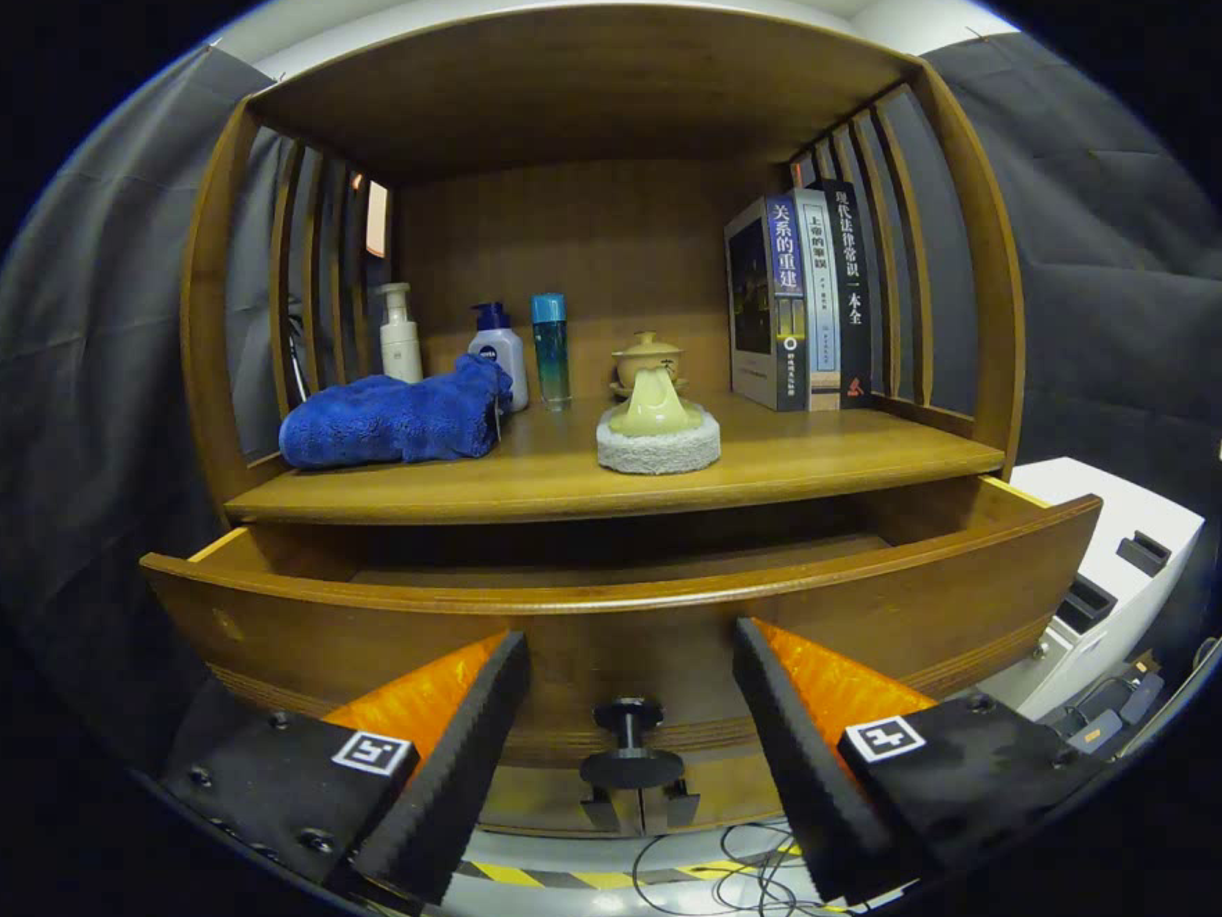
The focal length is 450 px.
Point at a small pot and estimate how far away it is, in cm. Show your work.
Pixel: (645, 355)
Opposite edges: (616, 363), (681, 353)
Apparent size = sqrt((681 - 616)^2 + (363 - 353)^2) = 66 px
Actual size: about 7.4 cm
Depth = focal length * actual size / apparent size = 450 * 7.4 / 66 = 50.5 cm
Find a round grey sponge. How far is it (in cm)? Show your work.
Pixel: (676, 452)
Opposite edges: (597, 440), (719, 438)
Apparent size = sqrt((719 - 597)^2 + (440 - 438)^2) = 122 px
Actual size: about 7.2 cm
Depth = focal length * actual size / apparent size = 450 * 7.2 / 122 = 26.6 cm
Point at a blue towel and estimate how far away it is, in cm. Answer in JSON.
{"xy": [380, 418], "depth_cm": 28.4}
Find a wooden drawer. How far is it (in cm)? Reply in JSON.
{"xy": [917, 573], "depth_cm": 14.5}
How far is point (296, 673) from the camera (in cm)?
15.0
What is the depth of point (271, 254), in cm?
25.8
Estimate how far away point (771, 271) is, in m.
0.383
